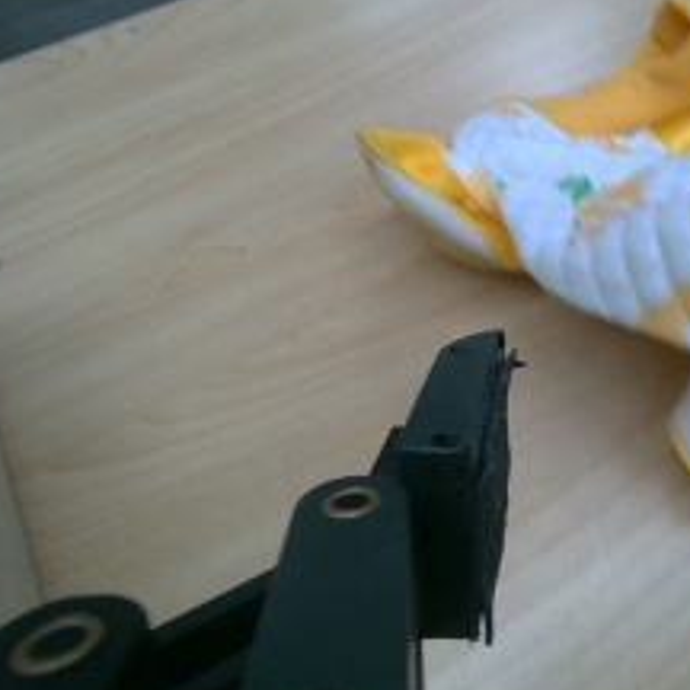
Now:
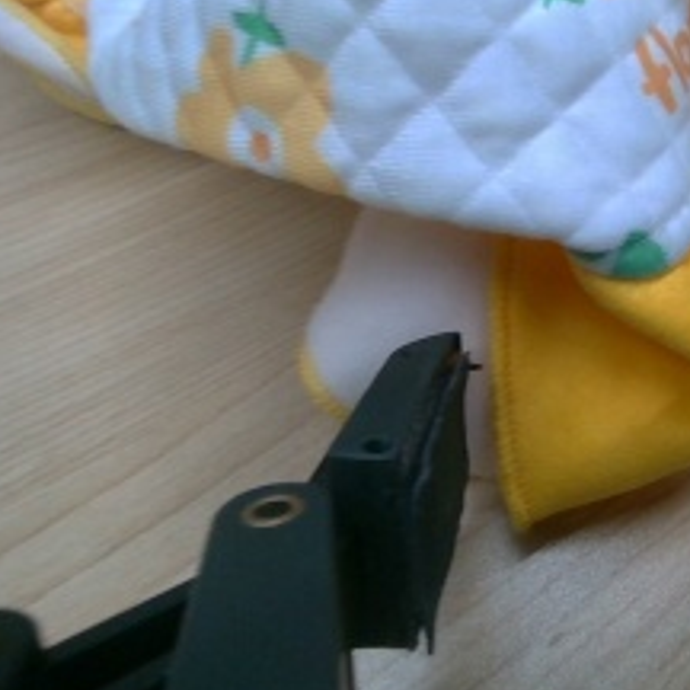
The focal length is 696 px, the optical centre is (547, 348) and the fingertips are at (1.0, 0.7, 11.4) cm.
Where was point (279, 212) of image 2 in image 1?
[602, 337]
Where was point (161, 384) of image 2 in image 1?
[548, 448]
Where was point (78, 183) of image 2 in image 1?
[462, 310]
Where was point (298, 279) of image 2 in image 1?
[626, 381]
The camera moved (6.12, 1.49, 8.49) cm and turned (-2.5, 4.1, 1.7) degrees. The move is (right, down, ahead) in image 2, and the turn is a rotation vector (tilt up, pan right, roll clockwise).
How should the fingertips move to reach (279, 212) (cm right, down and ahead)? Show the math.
In image 1: (602, 337)
Lens distortion: small
Without the rotation = (602, 337) rotated by (2.5, -4.1, -1.7) degrees = (551, 306)
Parallax in x = 551 − 279 = 272 px
Pixels from centre = 551 − 547 = 4 px
Depth = (focal length × move right − pixels from centre × move ahead) / parallax = (696 × 6.12 − 4 × 8.49) / 272 = (4259.52 − 33.96) / 272 = 4225.56 / 272 = 15.5 cm
Right of the camera = (x − centre x) × depth / focal length = (279 − 547) × 15.5 / 696 = -6.0 cm
Down from the camera = (y − centre y) × depth / focal length = (212 − 348) × 15.5 / 696 = -3.0 cm
Offset = (right, down, depth) − fingertips = (-6.0, -3.0, 15.5) − (1.0, 0.7, 11.4) = (-7.0, -3.7, 4.1) cm
Is that point where the fingertips would close? no
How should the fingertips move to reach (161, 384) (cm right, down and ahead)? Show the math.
In image 1: (548, 448)
Lens distortion: small
Without the rotation = (548, 448) rotated by (2.5, -4.1, -1.7) degrees = (501, 418)
Parallax in x = 501 − 161 = 340 px
Pixels from centre = 501 − 547 = -46 px
Depth = (focal length × move right − pixels from centre × move ahead) / parallax = (696 × 6.12 − (-46) × 8.49) / 340 = (4259.52 − (-390.54)) / 340 = 4650.06 / 340 = 13.7 cm
Right of the camera = (x − centre x) × depth / focal length = (161 − 547) × 13.7 / 696 = -7.6 cm
Down from the camera = (y − centre y) × depth / focal length = (384 − 348) × 13.7 / 696 = 0.7 cm
Offset = (right, down, depth) − fingertips = (-7.6, 0.7, 13.7) − (1.0, 0.7, 11.4) = (-8.6, 0.0, 2.3) cm
Is that point where the fingertips would close? no
